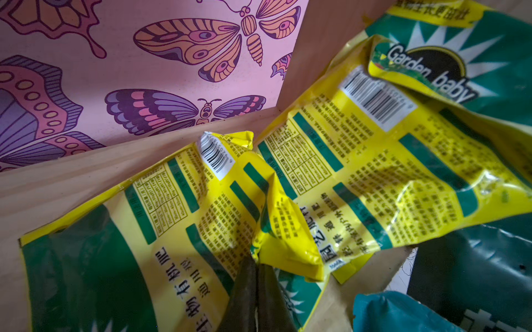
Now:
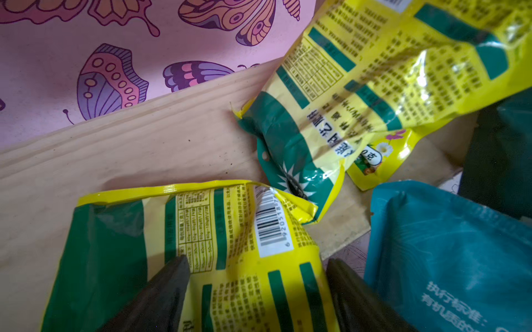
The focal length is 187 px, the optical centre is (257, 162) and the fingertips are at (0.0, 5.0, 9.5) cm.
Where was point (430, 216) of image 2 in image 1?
[409, 327]
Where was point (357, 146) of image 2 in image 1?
[349, 262]
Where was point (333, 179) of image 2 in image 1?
[321, 286]
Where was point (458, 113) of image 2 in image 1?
[436, 237]
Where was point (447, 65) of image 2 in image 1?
[432, 200]
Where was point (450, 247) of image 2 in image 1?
out of view
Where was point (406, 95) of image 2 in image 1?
[397, 220]
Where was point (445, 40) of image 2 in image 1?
[427, 173]
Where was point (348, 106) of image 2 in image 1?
[341, 218]
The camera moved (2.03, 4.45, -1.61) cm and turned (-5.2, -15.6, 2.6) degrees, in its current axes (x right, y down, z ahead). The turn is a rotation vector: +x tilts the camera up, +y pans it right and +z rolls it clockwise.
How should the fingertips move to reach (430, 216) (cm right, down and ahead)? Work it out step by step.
Match in image 1: (409, 327)
Lens distortion: small
Corrected for the turn = (409, 327) rotated by (5.2, 15.6, -2.6) degrees = (510, 336)
Disparity in y = 336 - 216 = 120 px
Pixels from centre = 336 - 162 = 174 px
Depth = (focal length * move down - pixels from centre * move ahead) / disparity = (187 * 4.45 - 174 * (-1.61)) / 120 = (832.15 - (-280.14)) / 120 = 1112.29 / 120 = 9.3 cm
Right of the camera ~ 8.6 cm
Down from the camera ~ 2.5 cm
Offset = (right, down, depth) - fingertips = (8.6, 2.5, 9.3) - (0.0, 5.0, 9.5) = (8.6, -2.5, -0.2) cm
Would closing now pinch that exact spot? no
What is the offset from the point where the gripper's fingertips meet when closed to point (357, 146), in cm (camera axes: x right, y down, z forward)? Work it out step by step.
Match in image 1: (349, 262)
Lens distortion: small
Corrected for the turn = (349, 262) rotated by (5.2, 15.6, -2.6) degrees = (422, 252)
Disparity in y = 252 - 146 = 106 px
Pixels from centre = 252 - 162 = 90 px
Depth = (focal length * move down - pixels from centre * move ahead) / disparity = (187 * 4.45 - 90 * (-1.61)) / 106 = (832.15 - (-144.9)) / 106 = 977.05 / 106 = 9.2 cm
Right of the camera = (x - centre x) * depth / focal length = (357 - 257) * 9.2 / 187 = 4.9 cm
Down from the camera = (y - centre y) * depth / focal length = (146 - 162) * 9.2 / 187 = -0.8 cm
Offset = (right, down, depth) - fingertips = (4.9, -0.8, 9.2) - (0.0, 5.0, 9.5) = (4.9, -5.8, -0.3) cm
Would closing now pinch that exact spot? no
